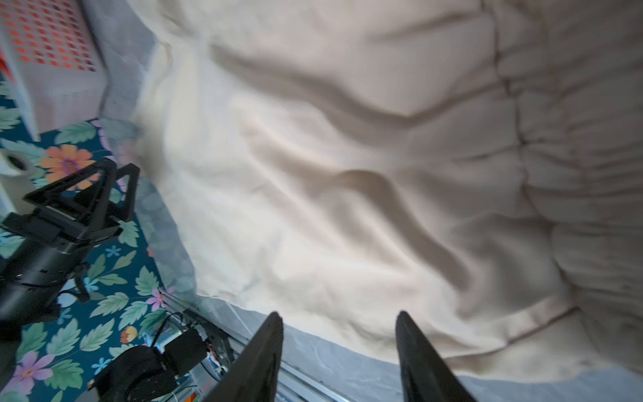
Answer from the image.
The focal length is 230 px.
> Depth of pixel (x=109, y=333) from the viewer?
0.581 metres.
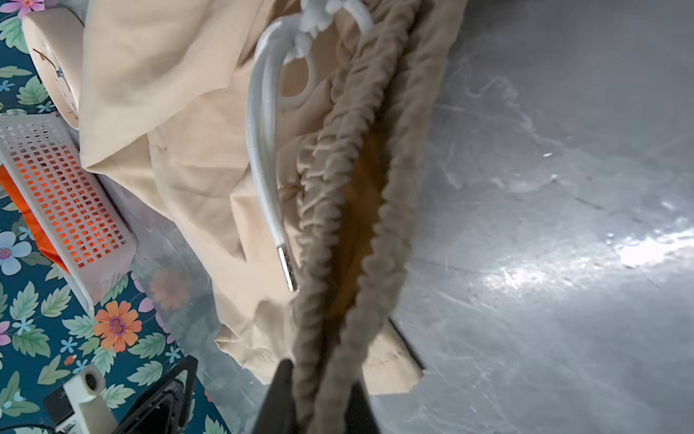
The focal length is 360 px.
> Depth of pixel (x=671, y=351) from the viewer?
0.144 metres.
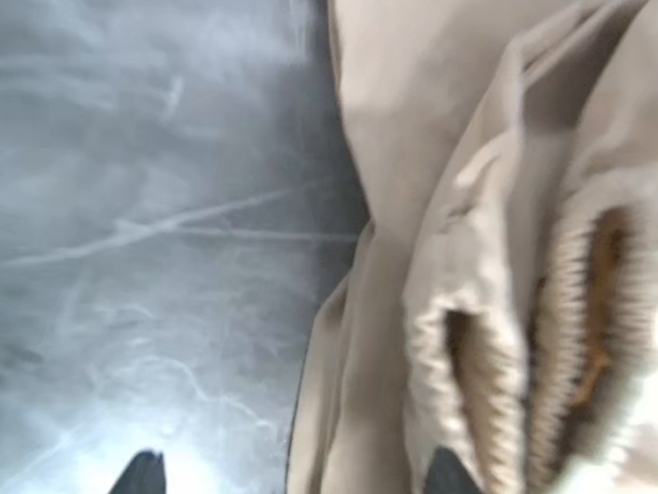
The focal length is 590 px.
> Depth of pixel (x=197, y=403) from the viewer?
0.144 metres.
